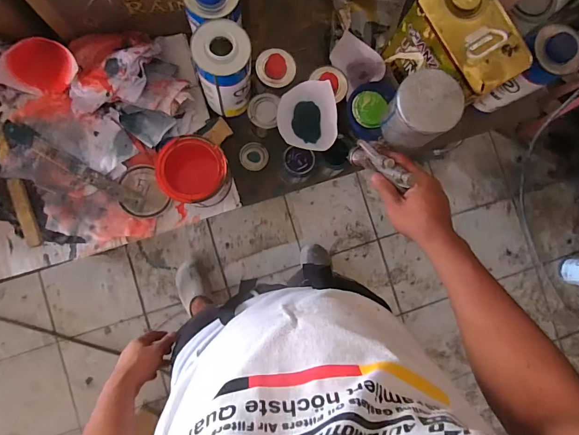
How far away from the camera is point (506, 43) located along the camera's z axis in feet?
1.638

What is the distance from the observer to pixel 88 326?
1275mm

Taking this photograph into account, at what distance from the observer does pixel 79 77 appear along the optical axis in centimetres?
63.9

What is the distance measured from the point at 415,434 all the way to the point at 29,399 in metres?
1.416

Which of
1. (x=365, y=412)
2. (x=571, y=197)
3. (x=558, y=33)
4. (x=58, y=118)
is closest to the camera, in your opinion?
(x=365, y=412)

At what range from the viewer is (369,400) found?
27.0 centimetres

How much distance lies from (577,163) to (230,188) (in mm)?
1533

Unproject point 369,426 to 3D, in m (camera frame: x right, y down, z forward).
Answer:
(0.055, 0.143, 0.255)

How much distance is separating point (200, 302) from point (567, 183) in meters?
1.535

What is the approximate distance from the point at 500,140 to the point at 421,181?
1.207m

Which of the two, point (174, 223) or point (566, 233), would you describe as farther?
point (566, 233)

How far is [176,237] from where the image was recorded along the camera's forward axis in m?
1.315

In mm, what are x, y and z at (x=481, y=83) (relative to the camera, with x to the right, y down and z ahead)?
(261, -183, 488)

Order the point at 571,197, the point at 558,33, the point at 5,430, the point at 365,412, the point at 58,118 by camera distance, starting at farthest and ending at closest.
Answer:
the point at 571,197, the point at 5,430, the point at 58,118, the point at 558,33, the point at 365,412

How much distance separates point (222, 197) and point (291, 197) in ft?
2.309

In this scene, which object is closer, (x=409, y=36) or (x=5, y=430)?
(x=409, y=36)

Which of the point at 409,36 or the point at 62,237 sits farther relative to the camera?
the point at 62,237

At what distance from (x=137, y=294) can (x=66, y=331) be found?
0.832 ft

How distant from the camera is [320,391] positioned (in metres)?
0.283

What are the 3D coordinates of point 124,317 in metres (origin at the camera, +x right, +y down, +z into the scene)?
(-0.566, 0.344, 1.281)

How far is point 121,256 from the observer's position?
1.300m

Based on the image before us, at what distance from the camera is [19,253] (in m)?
0.632

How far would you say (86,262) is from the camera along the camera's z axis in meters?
1.282
